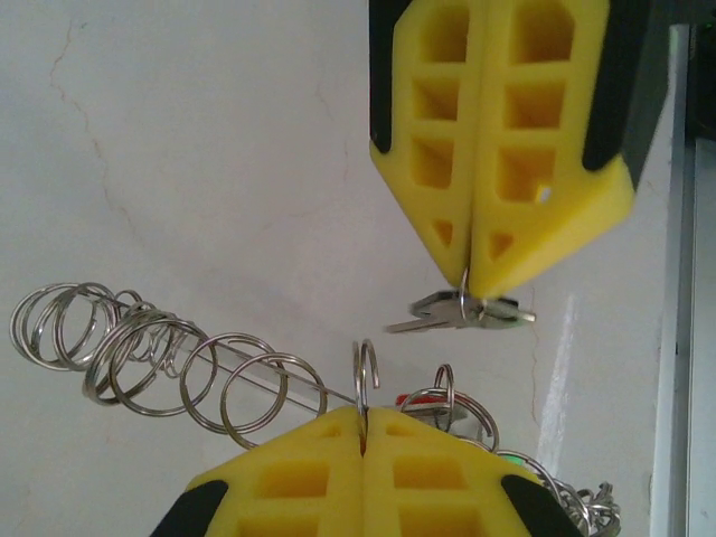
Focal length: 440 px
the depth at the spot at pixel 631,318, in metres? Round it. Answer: Roughly 0.27m.
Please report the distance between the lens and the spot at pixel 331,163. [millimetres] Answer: Roughly 308mm.
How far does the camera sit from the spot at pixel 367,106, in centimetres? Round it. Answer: Roughly 33cm.
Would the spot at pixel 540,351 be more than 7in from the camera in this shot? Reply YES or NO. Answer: YES.
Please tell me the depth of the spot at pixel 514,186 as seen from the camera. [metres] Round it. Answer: Roughly 0.09m.
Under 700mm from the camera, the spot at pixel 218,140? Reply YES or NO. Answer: YES.
